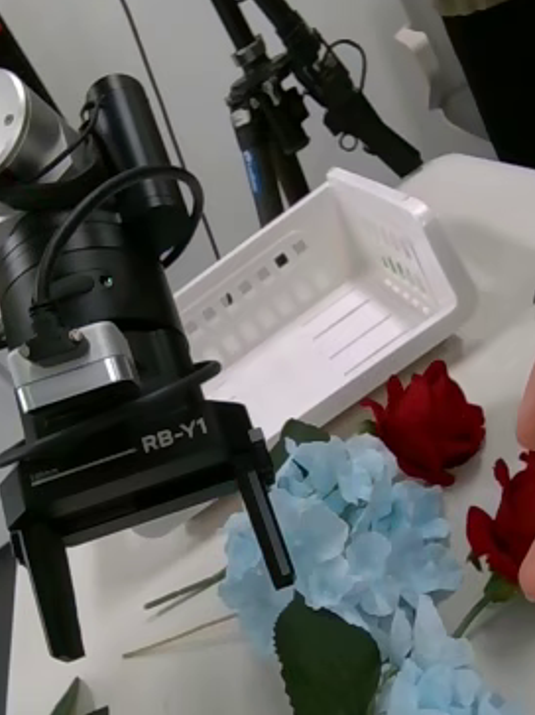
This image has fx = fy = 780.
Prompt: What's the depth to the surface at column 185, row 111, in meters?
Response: 2.222 meters

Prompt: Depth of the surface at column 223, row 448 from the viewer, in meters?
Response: 0.311 meters

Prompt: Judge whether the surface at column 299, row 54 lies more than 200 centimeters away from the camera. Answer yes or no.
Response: no

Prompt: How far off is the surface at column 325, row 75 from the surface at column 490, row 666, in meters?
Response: 0.827 meters

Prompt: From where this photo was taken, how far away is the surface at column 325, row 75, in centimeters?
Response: 104.3 centimeters

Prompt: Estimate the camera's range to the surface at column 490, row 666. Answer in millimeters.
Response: 407 millimeters

